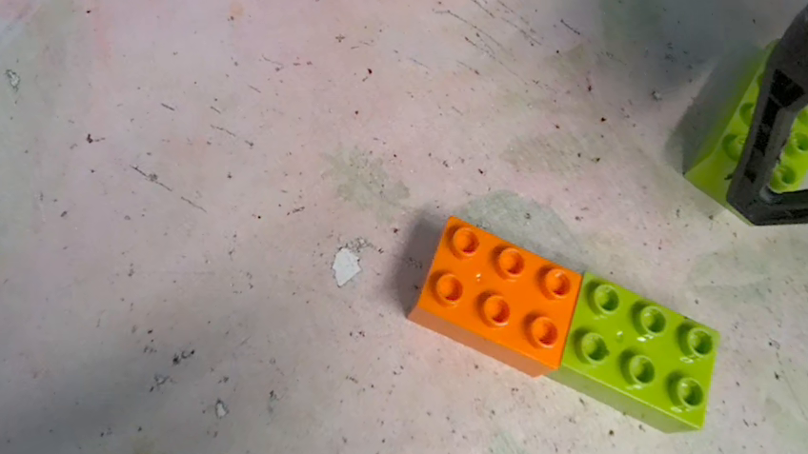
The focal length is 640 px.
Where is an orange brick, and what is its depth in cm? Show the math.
Location: (499, 299)
Edge pixels: (431, 268), (567, 330)
Size in pixels = sqrt((567 - 431)^2 + (330 - 268)^2) = 149 px
Physical size: about 4.6 cm
Distance from the camera = focal length * physical size / size in pixels = 640 * 4.6 / 149 = 19.8 cm
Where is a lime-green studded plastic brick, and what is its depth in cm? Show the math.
Location: (639, 354)
Edge pixels: (572, 326), (708, 389)
Size in pixels = sqrt((708 - 572)^2 + (389 - 326)^2) = 150 px
Physical size: about 4.4 cm
Distance from the camera = focal length * physical size / size in pixels = 640 * 4.4 / 150 = 18.8 cm
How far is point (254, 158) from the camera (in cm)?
23.1
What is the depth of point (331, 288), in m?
0.218
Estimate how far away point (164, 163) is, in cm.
22.7
